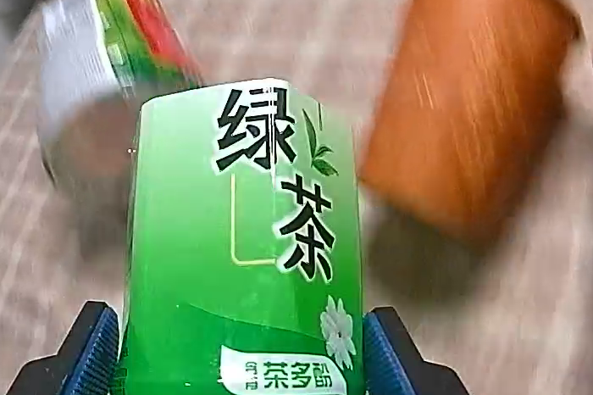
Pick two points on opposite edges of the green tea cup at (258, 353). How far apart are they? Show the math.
Real span ≈ 5.0 cm
Opposite edges: (121, 353), (360, 353)
Apparent span = 360 − 121 = 239 px
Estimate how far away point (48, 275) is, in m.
0.282
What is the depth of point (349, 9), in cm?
25.5
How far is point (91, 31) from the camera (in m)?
0.222
